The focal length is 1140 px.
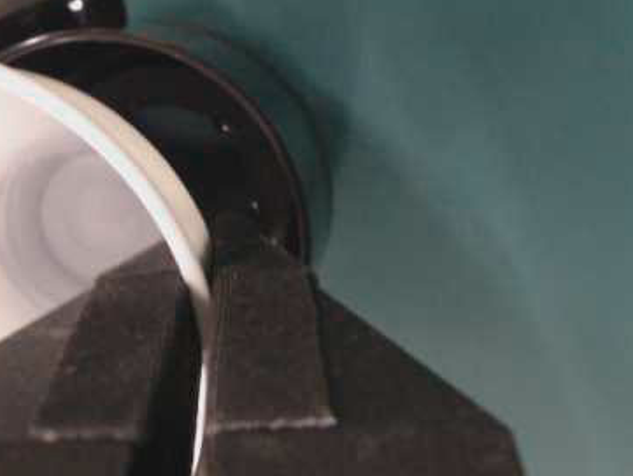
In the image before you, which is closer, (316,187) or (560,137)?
(316,187)

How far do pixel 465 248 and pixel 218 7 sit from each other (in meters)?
0.078

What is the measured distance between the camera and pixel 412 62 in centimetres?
25.5

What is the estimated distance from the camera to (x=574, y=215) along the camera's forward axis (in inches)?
10.21

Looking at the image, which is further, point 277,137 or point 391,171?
point 391,171

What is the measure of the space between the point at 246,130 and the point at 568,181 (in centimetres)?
7.3

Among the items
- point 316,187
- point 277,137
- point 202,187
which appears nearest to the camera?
point 277,137

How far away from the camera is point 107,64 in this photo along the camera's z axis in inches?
9.09

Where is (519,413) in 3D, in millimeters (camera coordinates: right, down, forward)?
(48, 42, 271)

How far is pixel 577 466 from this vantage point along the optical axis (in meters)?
0.273

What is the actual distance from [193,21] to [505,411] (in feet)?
0.382

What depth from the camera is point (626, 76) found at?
25.1cm

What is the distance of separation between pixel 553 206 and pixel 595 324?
0.030 meters

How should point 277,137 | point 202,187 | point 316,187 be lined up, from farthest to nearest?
point 202,187, point 316,187, point 277,137

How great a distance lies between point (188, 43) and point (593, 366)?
0.399 ft

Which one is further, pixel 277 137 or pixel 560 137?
pixel 560 137

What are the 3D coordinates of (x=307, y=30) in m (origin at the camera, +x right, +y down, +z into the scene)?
(-0.002, -0.046, 0.256)

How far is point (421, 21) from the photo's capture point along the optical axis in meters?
0.253

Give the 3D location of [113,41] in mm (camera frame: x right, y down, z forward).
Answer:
(-37, -35, 206)

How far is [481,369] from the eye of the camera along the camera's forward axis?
0.270m

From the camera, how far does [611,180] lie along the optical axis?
25.7 cm

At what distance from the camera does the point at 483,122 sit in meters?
0.257

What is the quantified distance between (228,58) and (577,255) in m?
0.094
